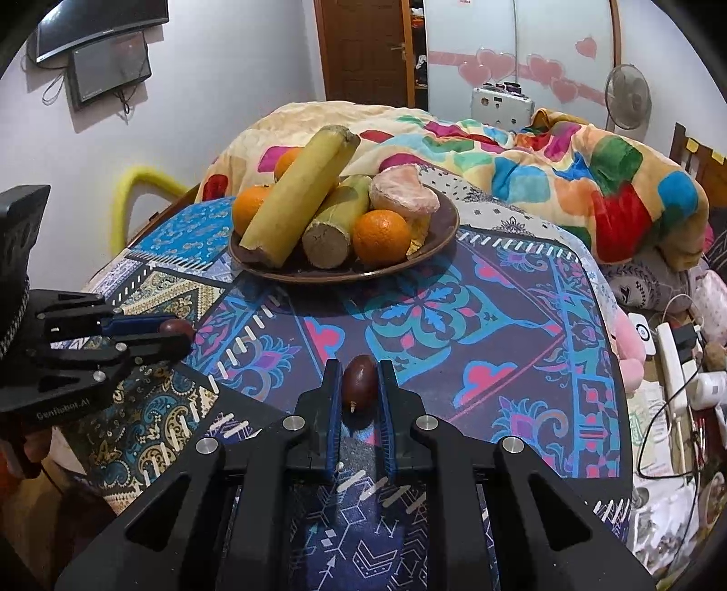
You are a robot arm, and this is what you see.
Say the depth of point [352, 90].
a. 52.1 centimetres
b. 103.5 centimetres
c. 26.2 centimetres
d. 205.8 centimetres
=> d. 205.8 centimetres
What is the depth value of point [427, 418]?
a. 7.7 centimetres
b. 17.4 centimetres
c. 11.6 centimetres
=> a. 7.7 centimetres
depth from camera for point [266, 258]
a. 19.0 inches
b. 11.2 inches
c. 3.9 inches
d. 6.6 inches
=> d. 6.6 inches
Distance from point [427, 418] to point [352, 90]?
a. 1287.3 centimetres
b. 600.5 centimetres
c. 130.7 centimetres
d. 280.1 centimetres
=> d. 280.1 centimetres
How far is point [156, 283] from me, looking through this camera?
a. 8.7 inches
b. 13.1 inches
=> a. 8.7 inches
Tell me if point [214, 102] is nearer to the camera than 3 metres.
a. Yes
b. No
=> a. Yes
